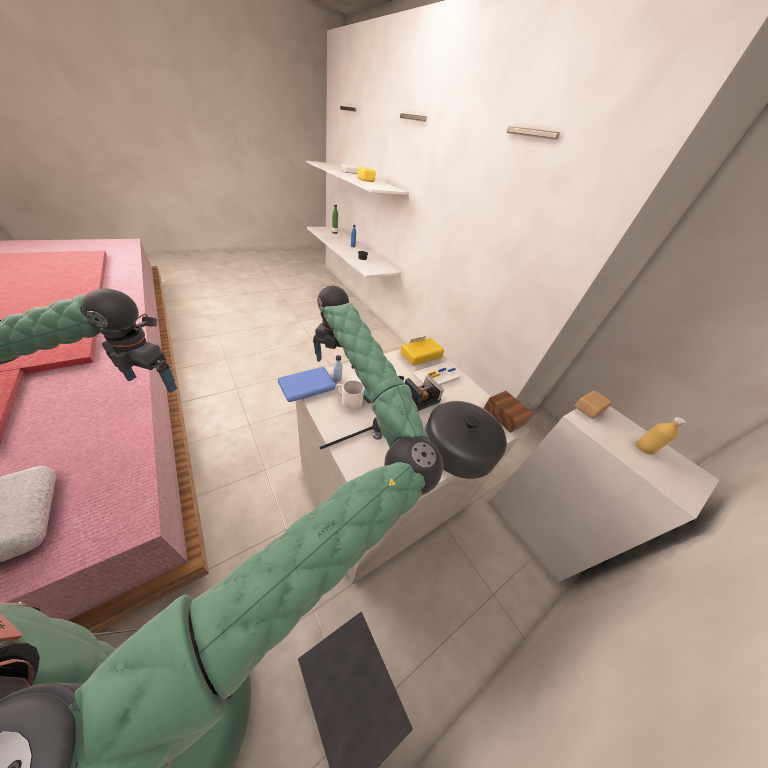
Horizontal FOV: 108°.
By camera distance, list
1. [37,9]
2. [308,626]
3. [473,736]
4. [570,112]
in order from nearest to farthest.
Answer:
[473,736] < [308,626] < [570,112] < [37,9]

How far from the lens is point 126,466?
115.7cm

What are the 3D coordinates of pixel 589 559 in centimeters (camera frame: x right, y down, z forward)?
(96.4, 82.3, 130.9)

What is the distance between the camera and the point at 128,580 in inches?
41.72

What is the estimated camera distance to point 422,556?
1508 millimetres

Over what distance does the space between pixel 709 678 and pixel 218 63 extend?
17.340 feet

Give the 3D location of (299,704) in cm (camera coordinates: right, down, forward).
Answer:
(-32.3, 122.6, 106.8)

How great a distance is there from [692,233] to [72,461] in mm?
3198

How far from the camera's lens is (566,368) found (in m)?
2.264

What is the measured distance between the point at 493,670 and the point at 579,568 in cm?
61.0

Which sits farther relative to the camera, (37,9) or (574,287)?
(37,9)

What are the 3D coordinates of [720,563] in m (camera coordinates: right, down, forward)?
(0.907, 0.484, 0.752)

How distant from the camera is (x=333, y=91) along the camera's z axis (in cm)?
292.1

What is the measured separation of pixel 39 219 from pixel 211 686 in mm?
4978

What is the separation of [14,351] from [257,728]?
1.427 m

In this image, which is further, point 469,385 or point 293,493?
point 293,493

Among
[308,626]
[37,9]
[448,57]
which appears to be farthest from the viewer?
[37,9]

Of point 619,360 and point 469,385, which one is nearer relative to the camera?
point 469,385

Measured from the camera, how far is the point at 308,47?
3.295 m

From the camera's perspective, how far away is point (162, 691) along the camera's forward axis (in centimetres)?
27.1

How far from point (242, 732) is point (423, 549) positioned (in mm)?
952

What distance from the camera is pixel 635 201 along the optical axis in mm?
1254

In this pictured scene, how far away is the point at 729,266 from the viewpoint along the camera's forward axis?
1.453 meters
